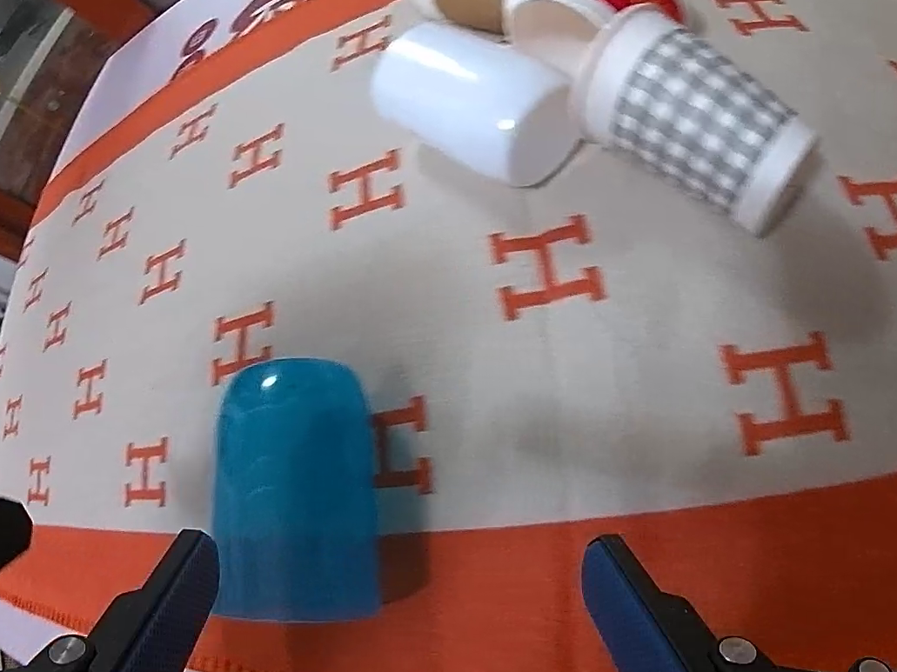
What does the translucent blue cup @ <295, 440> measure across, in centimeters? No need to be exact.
~7 cm
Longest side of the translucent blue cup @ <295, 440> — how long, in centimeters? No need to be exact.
~11 cm
